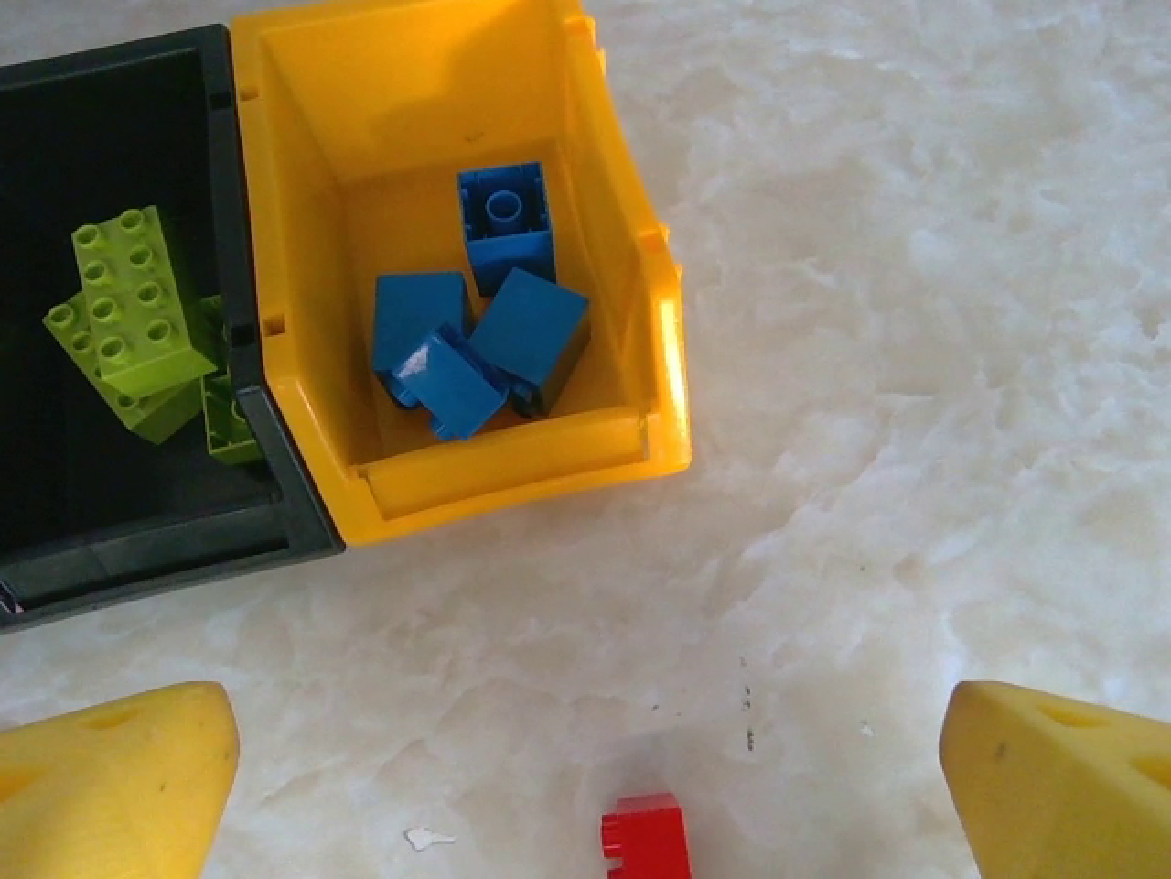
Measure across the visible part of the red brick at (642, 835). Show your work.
Physical span ≈ 2.5 cm
Opposite edges: (601, 835), (687, 835)
Apparent span = 687 - 601 = 86 px
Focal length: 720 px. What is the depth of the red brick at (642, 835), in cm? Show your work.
Distance from the camera = focal length × physical span / apparent span = 720 × 2.5 / 86 = 20.9 cm
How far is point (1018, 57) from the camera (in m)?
0.33
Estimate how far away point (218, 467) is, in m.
0.28
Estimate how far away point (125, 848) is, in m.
0.07
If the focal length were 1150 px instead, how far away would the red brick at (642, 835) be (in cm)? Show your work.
Distance from the camera = focal length × physical span / apparent span = 1150 × 2.5 / 86 = 33.4 cm
